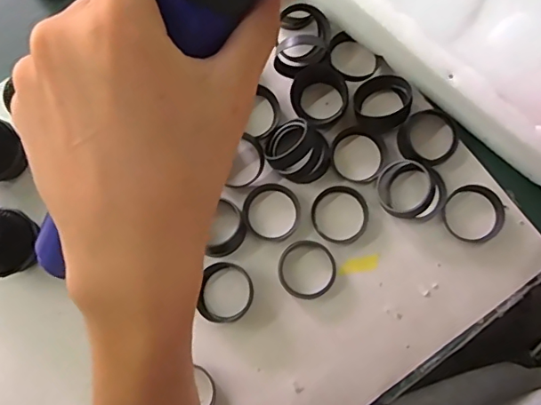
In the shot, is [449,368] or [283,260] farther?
[449,368]

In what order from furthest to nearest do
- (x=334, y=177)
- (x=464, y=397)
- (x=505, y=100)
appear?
(x=464, y=397)
(x=334, y=177)
(x=505, y=100)

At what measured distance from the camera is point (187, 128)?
16.7 centimetres

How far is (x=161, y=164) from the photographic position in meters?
0.165

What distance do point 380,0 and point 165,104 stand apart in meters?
0.252

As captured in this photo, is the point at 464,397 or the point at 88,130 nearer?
the point at 88,130

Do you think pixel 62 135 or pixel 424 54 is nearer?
pixel 62 135

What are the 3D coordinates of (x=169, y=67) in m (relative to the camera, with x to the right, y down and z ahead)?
(-0.033, -0.044, 0.163)

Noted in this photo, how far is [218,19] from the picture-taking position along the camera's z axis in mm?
180

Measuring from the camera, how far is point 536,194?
37.8 centimetres

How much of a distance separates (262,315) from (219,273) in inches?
1.84

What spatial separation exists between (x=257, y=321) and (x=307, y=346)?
0.137ft

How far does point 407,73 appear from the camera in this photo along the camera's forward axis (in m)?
0.378

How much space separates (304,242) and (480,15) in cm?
22.2

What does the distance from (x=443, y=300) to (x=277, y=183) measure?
6.07 inches

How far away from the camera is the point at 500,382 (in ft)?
1.512

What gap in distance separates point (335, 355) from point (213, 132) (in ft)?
0.807

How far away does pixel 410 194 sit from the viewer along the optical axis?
0.384m

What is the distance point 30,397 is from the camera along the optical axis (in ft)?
1.238

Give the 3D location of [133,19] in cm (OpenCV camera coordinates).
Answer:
(-4.3, -5.7, 15.7)

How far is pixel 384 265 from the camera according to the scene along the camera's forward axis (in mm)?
376

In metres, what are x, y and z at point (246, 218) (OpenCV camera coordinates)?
(-0.019, 0.012, 0.380)

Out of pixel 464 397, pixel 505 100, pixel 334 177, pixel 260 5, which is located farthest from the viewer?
pixel 464 397
